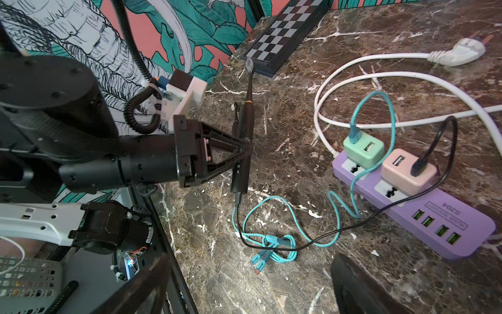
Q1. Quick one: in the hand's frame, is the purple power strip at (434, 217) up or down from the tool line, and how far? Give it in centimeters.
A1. It's 5 cm down in the gripper's frame.

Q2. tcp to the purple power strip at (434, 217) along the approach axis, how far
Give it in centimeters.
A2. That'd be 9 cm.

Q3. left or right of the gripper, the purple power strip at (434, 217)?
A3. right

